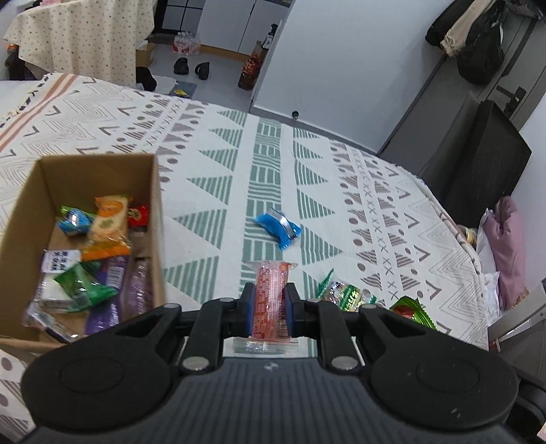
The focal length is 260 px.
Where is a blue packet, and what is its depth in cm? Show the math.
Location: (273, 221)
Edges: (266, 211), (292, 240)
Apparent size = sqrt((292 - 266)**2 + (240 - 211)**2) = 39 px
True size ~ 5.5 cm
Distance = focal length * true size / apparent size = 260 * 5.5 / 39 = 36.7 cm
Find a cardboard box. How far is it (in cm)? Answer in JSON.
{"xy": [72, 181], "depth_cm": 22.3}
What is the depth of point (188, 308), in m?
0.25
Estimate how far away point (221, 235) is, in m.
0.33
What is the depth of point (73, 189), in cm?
23.0
